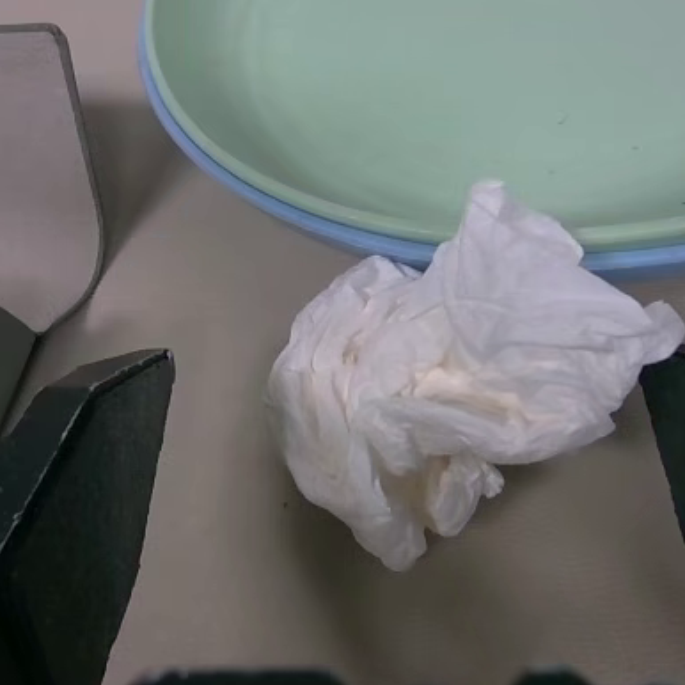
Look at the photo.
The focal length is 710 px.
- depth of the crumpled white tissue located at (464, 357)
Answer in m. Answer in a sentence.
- Measured from the camera, the crumpled white tissue located at (464, 357) is 0.091 m away.
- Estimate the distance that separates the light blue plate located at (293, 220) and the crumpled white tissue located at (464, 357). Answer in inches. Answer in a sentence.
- The straight-line distance between the light blue plate located at (293, 220) and the crumpled white tissue located at (464, 357) is 1.5 in.
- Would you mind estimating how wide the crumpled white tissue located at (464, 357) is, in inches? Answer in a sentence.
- To fit around the crumpled white tissue located at (464, 357), the fingers should spread 1.3 in.
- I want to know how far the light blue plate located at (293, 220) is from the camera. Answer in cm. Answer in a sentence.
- The light blue plate located at (293, 220) sits 11.5 cm from the camera.
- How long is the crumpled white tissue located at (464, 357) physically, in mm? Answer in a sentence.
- The longest side of the crumpled white tissue located at (464, 357) is approximately 51 mm.
